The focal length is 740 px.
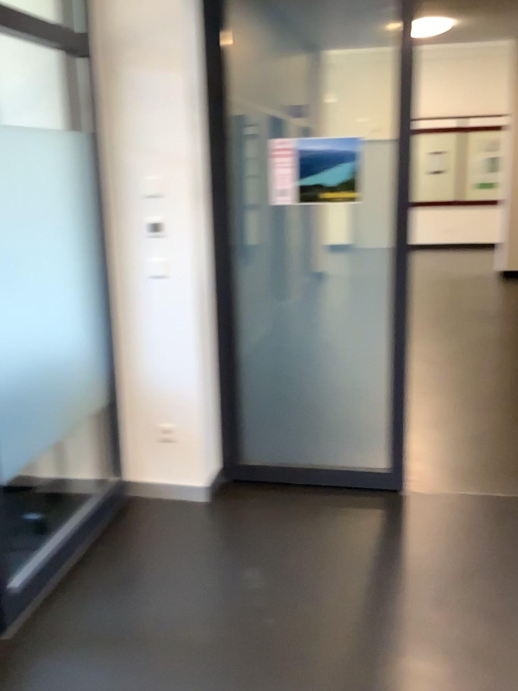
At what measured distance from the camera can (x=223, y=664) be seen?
243cm

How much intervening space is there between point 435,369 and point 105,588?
180cm

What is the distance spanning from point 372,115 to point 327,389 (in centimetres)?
133

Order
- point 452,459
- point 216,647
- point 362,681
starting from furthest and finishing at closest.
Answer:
1. point 452,459
2. point 216,647
3. point 362,681

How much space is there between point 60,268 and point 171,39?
111cm

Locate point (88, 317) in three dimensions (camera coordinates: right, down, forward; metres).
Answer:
(-0.80, -0.13, 3.51)

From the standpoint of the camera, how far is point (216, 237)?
3575 mm

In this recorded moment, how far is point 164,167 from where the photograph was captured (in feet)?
11.2

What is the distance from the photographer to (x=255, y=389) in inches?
149

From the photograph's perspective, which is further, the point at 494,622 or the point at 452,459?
the point at 452,459

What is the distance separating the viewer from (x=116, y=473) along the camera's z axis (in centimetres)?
372

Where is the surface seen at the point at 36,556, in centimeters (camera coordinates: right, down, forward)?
(-90, 85, 302)

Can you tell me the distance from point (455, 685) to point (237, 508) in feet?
4.87

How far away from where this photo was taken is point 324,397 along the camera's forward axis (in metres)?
3.77

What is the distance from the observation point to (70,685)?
7.71ft

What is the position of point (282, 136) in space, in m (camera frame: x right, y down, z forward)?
(0.11, -0.97, 3.46)

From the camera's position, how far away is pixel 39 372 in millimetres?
2822

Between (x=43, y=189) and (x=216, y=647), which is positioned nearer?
(x=216, y=647)

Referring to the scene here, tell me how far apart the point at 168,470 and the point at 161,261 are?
1033 millimetres

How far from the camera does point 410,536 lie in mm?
3222

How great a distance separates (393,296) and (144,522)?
156 cm

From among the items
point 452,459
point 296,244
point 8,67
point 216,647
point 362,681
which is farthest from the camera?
point 452,459

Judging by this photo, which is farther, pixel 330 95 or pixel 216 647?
pixel 330 95
